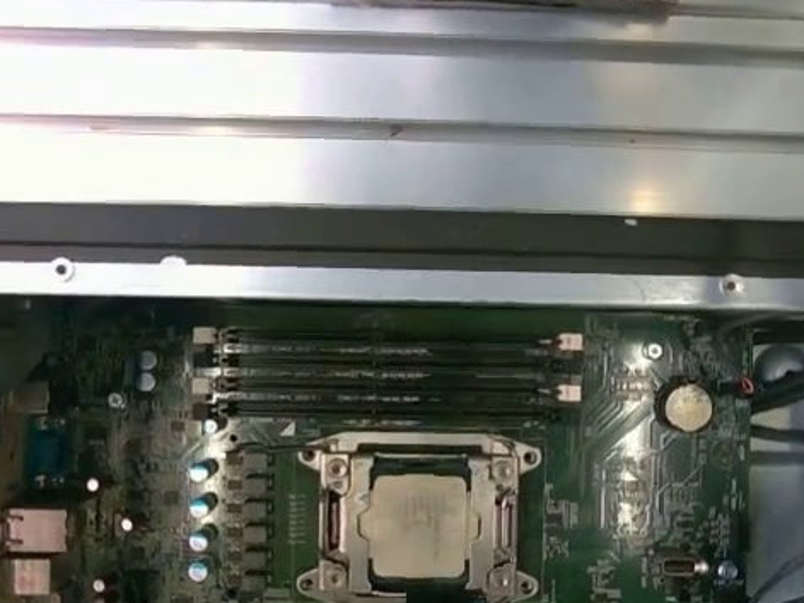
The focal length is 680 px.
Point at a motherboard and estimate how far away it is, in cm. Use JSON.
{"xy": [248, 474], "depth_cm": 28.9}
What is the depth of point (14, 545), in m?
0.260
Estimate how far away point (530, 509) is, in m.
0.293
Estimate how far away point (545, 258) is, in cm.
14.1
